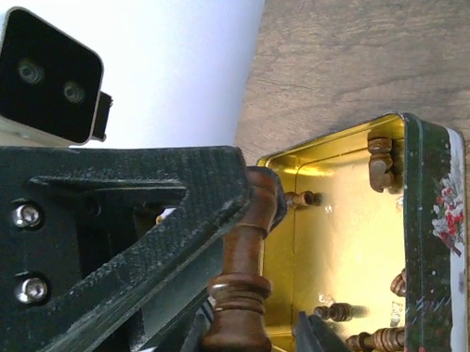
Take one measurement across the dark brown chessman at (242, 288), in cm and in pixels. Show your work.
Real size: about 1.5 cm
Opposite edges: (208, 287), (270, 289)
Size in pixels = sqrt((270 - 208)^2 + (289 - 287)^2) = 62 px
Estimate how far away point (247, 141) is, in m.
0.484
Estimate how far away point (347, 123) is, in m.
0.321
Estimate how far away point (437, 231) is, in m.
0.208
